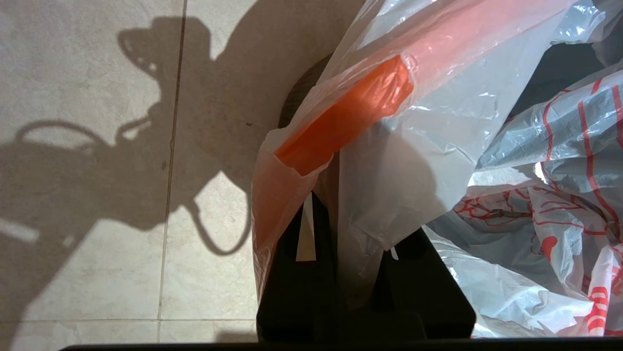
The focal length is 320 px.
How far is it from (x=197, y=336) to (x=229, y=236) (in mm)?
140

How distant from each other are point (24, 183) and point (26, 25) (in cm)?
14.7

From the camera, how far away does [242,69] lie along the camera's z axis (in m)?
0.344

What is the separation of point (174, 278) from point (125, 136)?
170mm

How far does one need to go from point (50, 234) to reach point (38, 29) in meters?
0.199

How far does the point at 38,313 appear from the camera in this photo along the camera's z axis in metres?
0.343

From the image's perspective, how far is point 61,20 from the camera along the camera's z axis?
0.293m

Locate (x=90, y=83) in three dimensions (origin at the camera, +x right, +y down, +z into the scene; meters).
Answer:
(-0.215, -0.095, 0.308)

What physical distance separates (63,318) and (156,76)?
0.938 ft

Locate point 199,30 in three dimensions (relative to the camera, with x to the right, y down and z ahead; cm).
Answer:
(-11.4, -15.3, 32.5)

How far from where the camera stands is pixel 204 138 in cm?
34.7

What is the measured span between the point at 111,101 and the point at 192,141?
84 mm

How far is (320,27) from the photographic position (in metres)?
0.359

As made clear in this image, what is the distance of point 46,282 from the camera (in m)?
0.337

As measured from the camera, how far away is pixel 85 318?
356 millimetres

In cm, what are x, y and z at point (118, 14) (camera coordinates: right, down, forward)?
(-18.5, -15.9, 30.4)

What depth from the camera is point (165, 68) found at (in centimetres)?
32.3

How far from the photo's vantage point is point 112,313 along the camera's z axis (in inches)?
14.30
